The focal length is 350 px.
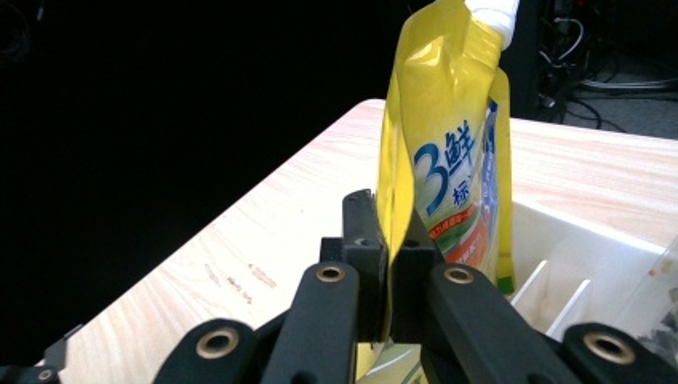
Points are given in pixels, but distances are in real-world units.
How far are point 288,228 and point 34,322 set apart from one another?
79.9 centimetres

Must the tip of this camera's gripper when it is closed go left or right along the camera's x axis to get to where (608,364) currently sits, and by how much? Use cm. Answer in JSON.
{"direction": "right", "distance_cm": 3.0}

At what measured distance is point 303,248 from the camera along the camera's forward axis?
0.359m

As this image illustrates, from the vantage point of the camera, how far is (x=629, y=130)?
121.3cm

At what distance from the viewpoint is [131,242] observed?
862 mm

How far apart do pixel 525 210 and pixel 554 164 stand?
0.175 metres

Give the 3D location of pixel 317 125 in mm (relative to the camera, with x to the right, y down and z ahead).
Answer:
(-67, -208, 1093)

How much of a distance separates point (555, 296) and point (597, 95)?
1.592 meters

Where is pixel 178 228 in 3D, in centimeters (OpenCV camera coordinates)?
(-42.5, 9.6, 91.8)

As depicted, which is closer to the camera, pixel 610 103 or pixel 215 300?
pixel 215 300

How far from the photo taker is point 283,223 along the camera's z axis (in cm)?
40.2

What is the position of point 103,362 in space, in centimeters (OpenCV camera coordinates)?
(-23.2, 16.8, 33.9)

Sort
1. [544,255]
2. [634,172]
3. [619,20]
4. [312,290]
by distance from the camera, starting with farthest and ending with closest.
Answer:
[619,20] → [634,172] → [544,255] → [312,290]

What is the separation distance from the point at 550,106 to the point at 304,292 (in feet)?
4.850

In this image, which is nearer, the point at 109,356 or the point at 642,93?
the point at 109,356

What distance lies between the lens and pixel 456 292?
65 millimetres

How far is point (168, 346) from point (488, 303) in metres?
0.348

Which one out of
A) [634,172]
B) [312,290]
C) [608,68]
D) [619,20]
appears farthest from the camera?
[608,68]

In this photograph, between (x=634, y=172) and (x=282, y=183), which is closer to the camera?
(x=634, y=172)

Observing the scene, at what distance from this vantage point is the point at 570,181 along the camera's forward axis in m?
0.305

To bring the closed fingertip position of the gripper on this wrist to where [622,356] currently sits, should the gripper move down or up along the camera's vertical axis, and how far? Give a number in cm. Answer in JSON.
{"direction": "down", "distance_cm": 1.8}

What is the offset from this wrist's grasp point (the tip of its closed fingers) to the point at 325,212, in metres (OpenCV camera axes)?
(-0.024, 0.016, 0.278)

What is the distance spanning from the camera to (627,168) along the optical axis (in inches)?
11.62

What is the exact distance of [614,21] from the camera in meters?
1.324

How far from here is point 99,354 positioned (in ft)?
1.145

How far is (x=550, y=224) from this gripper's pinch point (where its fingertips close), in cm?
12.3

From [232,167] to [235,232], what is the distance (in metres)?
0.574
